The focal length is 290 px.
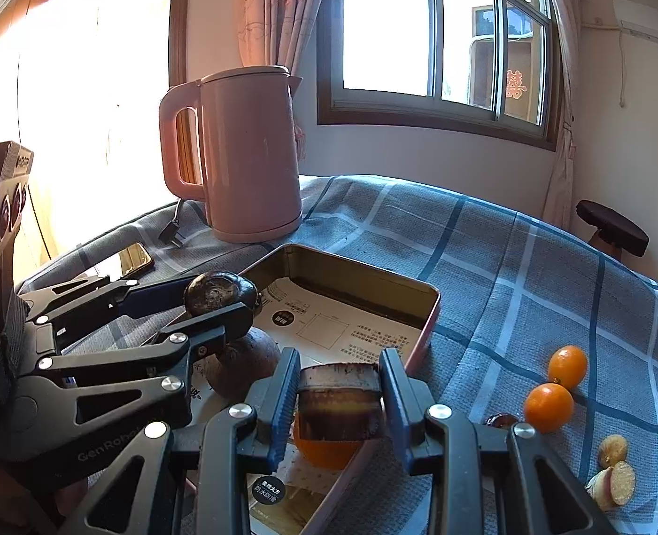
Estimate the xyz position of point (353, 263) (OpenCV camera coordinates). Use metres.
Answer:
(0.021, -0.003, 0.243)

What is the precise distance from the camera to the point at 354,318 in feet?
0.81

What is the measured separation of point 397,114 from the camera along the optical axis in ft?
3.65

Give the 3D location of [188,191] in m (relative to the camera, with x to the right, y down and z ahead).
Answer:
(-0.198, -0.109, 0.362)

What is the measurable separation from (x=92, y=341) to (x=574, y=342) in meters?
0.48

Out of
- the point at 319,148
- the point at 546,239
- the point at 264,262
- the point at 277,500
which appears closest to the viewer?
the point at 277,500

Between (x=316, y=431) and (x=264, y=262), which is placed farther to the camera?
(x=264, y=262)

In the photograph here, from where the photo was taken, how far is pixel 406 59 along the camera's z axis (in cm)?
108.2

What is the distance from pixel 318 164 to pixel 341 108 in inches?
10.15

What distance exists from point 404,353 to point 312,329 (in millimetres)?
78

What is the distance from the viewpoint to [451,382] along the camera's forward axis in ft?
0.61

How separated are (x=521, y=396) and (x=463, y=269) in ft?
0.53

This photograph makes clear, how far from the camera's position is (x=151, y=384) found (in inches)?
3.04

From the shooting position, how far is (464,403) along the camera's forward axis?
0.17m

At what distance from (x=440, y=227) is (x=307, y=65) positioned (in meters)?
0.91

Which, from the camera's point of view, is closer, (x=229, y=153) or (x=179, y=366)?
(x=179, y=366)

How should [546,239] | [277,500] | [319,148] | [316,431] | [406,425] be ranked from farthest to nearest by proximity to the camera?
1. [319,148]
2. [546,239]
3. [277,500]
4. [316,431]
5. [406,425]

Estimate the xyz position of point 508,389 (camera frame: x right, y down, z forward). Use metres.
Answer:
(0.137, 0.092, 0.175)

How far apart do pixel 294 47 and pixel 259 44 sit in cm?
12.2

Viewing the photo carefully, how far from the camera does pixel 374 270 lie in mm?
233

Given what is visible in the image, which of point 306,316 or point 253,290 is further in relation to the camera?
point 306,316

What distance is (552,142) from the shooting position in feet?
4.99

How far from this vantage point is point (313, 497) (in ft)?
0.40
